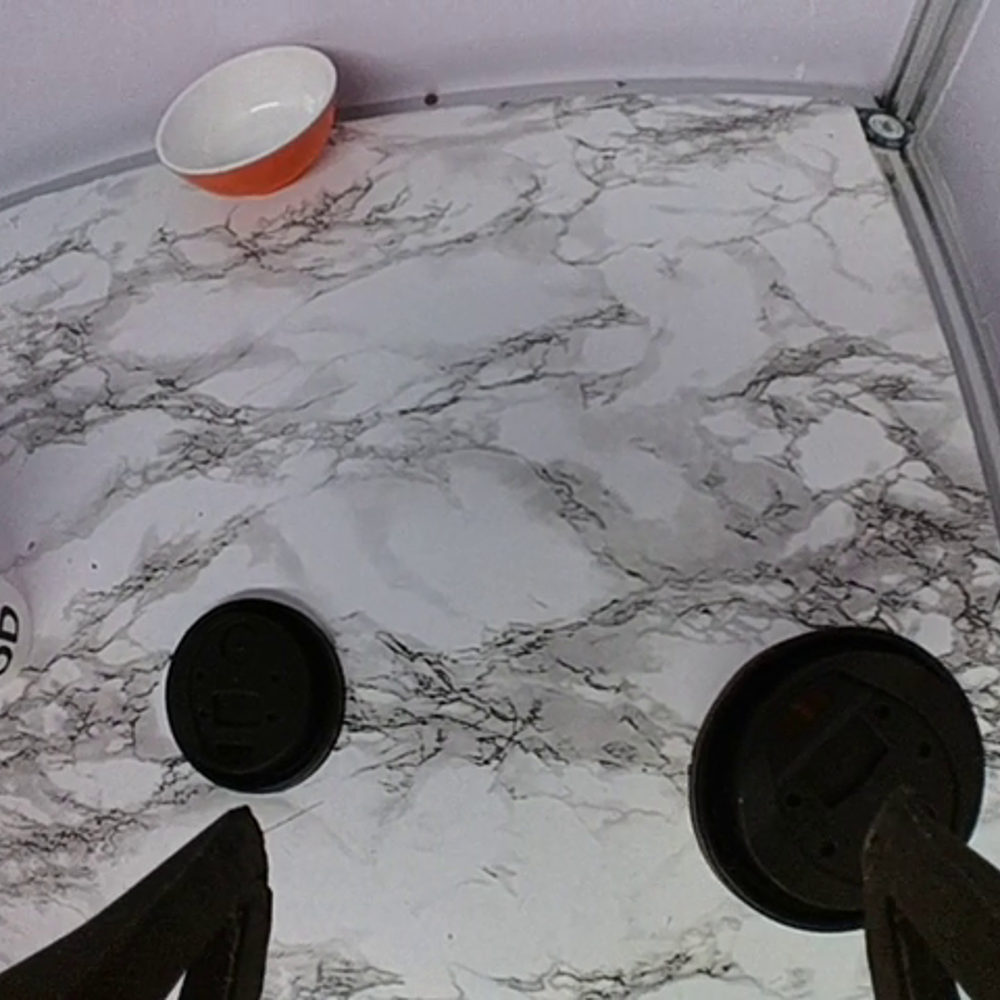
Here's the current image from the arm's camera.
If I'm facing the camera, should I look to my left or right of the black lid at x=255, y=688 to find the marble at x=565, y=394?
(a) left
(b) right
a
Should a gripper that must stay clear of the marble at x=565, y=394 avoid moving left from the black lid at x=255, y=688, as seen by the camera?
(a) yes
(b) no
b
